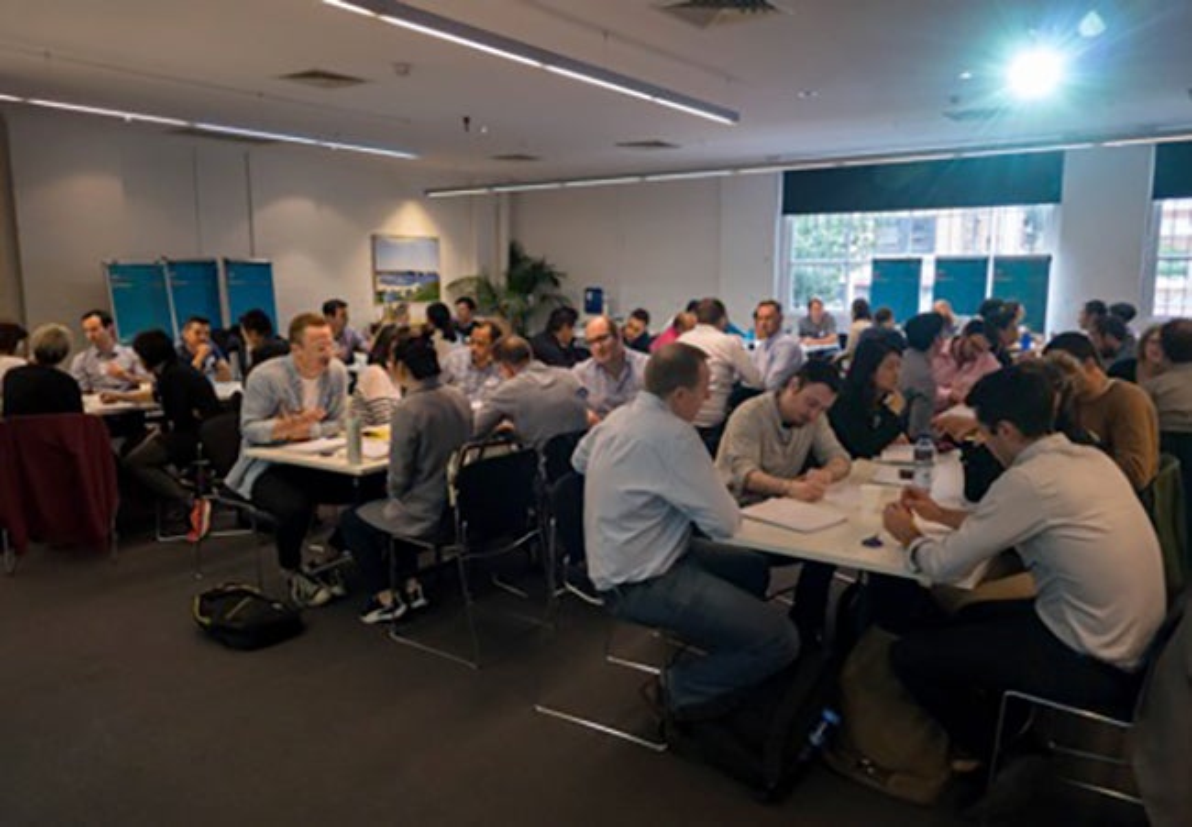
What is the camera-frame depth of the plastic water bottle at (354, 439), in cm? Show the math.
Opposite edges: (354, 413), (354, 464)
Real size across the line of sight: about 23.6 cm
Size in pixels = 464 - 413 = 51 px
Focal length: about 840 px
Distance = focal length * real size / size in pixels = 840 * 23.6 / 51 = 388.7 cm
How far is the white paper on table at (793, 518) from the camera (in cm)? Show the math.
Opposite edges: (744, 507), (844, 521)
Real size across the line of sight: about 34.3 cm
Size in pixels = sqrt((844 - 744)^2 + (521 - 507)^2) = 101 px
Distance = focal length * real size / size in pixels = 840 * 34.3 / 101 = 285.3 cm
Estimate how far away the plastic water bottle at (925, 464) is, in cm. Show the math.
Opposite edges: (924, 436), (924, 491)
Real size across the line of sight: about 21.6 cm
Size in pixels = 491 - 436 = 55 px
Distance = focal length * real size / size in pixels = 840 * 21.6 / 55 = 329.9 cm
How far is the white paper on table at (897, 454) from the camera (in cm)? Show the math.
Opposite edges: (876, 457), (914, 457)
Real size across the line of sight: about 17.3 cm
Size in pixels = 914 - 876 = 38 px
Distance = focal length * real size / size in pixels = 840 * 17.3 / 38 = 382.4 cm
